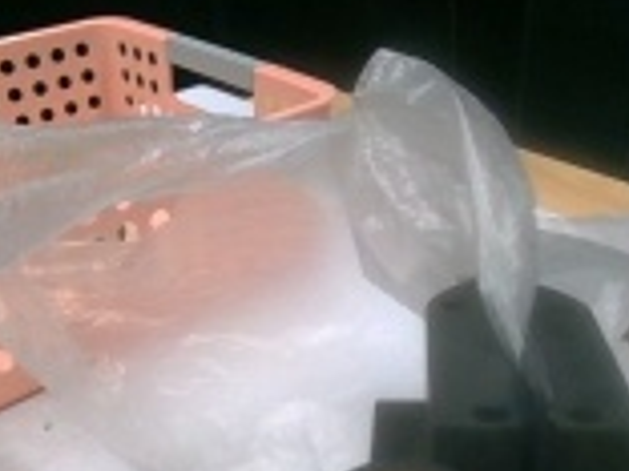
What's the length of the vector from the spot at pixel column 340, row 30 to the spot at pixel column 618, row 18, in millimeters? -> 529
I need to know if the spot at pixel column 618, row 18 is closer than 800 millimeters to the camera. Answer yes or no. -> no
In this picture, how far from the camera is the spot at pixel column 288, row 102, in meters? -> 0.433
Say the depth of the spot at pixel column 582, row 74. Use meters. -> 1.674
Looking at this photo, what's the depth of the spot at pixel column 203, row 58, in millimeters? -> 481
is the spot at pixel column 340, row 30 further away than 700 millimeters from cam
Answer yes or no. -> yes
